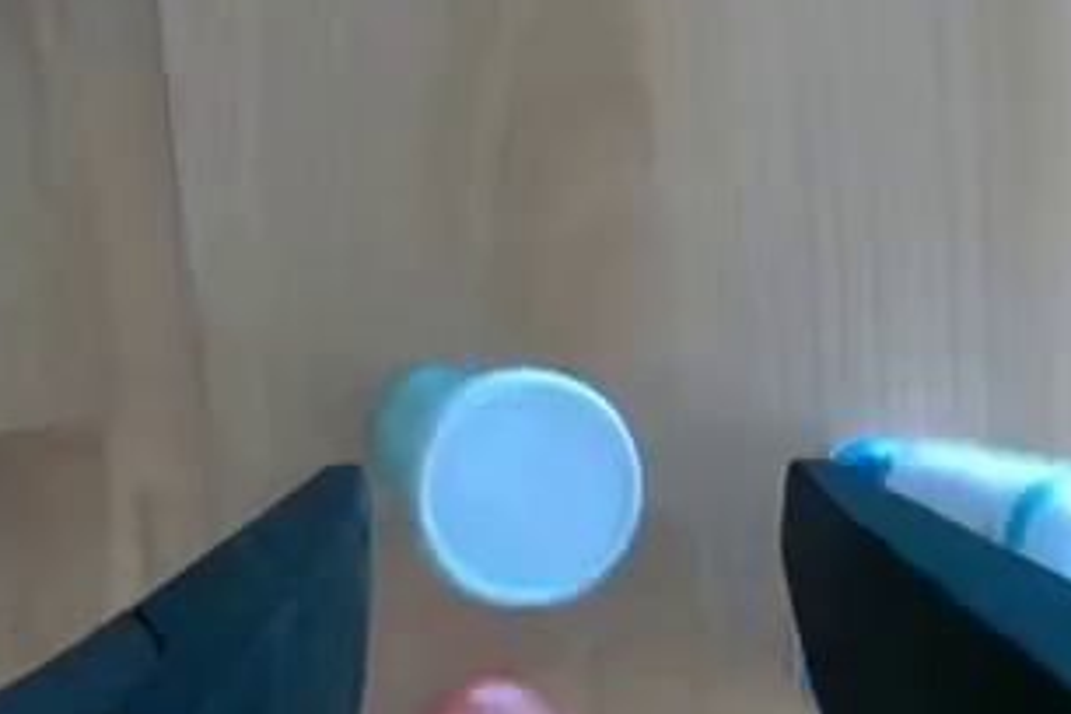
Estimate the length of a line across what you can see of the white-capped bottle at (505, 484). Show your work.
Actual span ≈ 2.6 cm
Endpoints: (501, 603), (510, 368)
Span in pixels = √((510 - 501)² + (603 - 368)²) = 235 px
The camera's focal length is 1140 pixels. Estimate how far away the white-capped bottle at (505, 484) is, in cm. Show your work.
Distance = focal length × actual span / span in pixels = 1140 × 2.6 / 235 = 12.6 cm
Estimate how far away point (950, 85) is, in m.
0.201
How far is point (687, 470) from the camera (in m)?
0.194
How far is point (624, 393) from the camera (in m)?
0.191
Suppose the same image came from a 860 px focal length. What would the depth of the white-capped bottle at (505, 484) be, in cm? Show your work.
Distance = focal length × actual span / span in pixels = 860 × 2.6 / 235 = 9.5 cm
